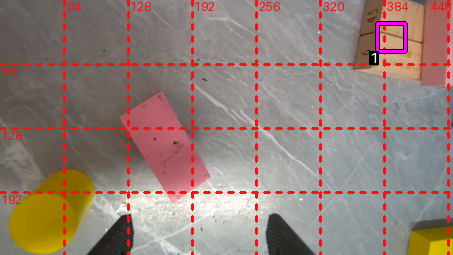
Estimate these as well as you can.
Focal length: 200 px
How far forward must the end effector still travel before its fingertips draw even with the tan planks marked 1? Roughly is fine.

4 in

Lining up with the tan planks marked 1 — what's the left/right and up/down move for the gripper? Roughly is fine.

Right 6 in, up 3 in

